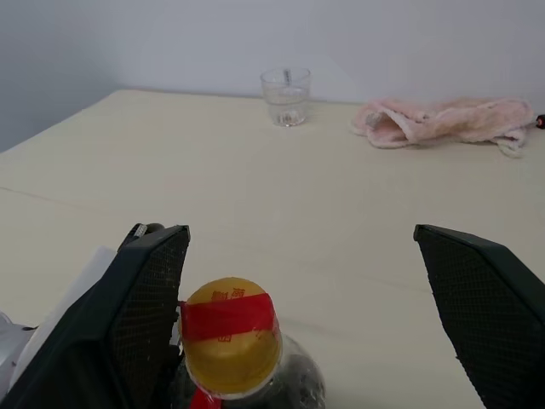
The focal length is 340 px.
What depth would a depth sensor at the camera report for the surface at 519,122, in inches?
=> 17.6 in
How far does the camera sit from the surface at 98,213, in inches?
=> 17.2 in
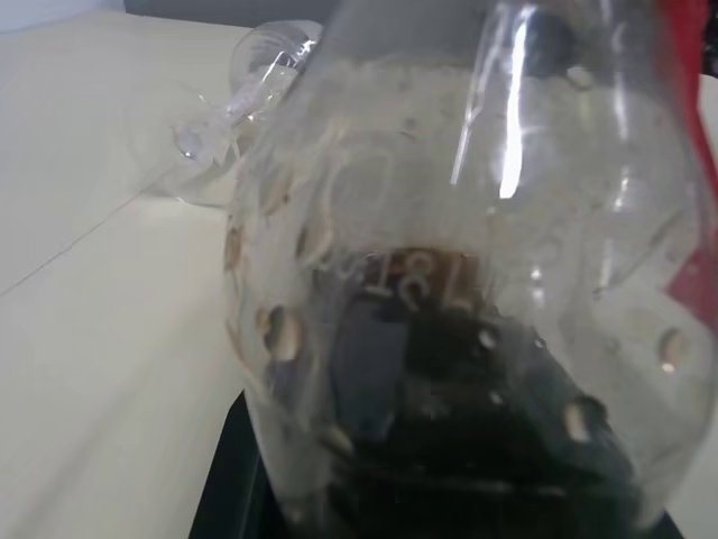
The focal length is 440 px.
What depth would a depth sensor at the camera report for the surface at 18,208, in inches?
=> 9.3 in
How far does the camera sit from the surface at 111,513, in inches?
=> 4.8 in
